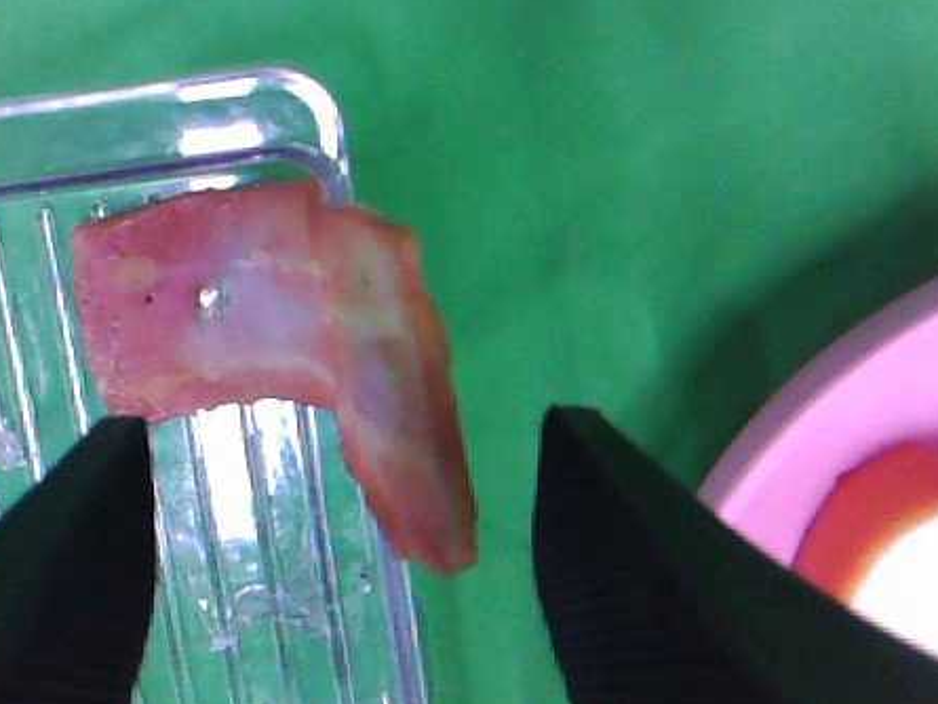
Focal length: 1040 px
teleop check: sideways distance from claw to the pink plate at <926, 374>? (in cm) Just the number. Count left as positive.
-10.9
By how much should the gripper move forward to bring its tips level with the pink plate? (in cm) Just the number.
6.7
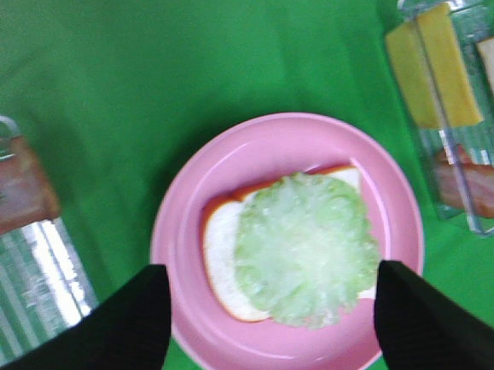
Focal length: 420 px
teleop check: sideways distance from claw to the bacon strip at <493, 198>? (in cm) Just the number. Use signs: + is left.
-16.3
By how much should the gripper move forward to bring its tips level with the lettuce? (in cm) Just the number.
16.9
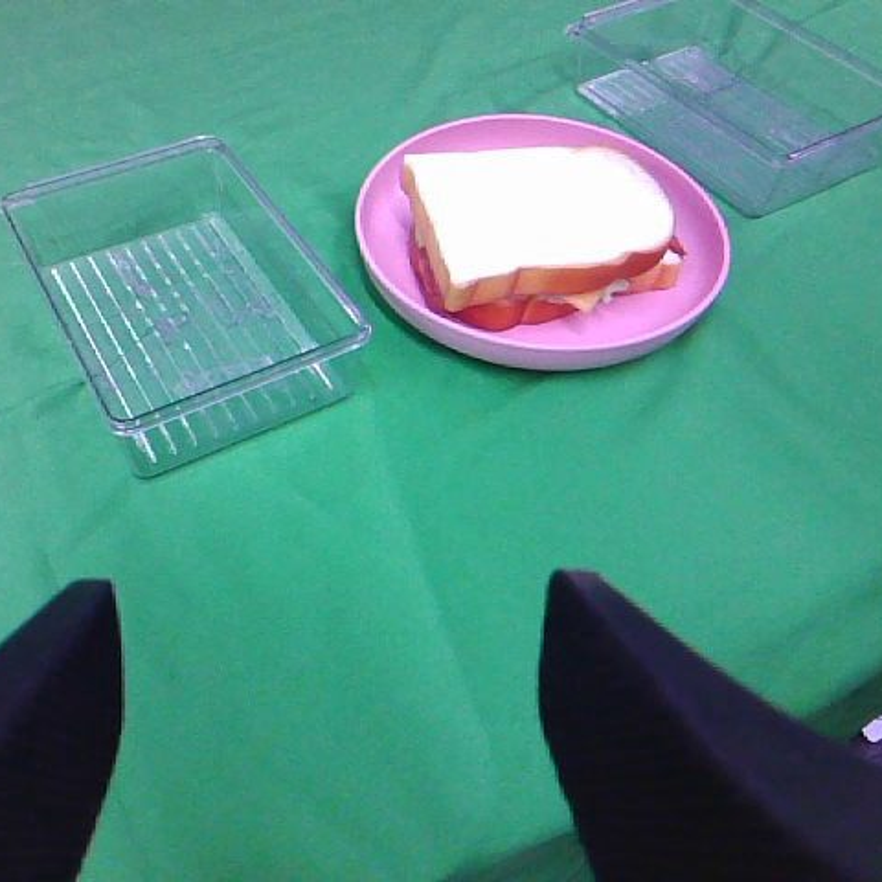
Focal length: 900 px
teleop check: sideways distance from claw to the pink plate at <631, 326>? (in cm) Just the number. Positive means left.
-17.3
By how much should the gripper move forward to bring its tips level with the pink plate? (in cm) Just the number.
38.0
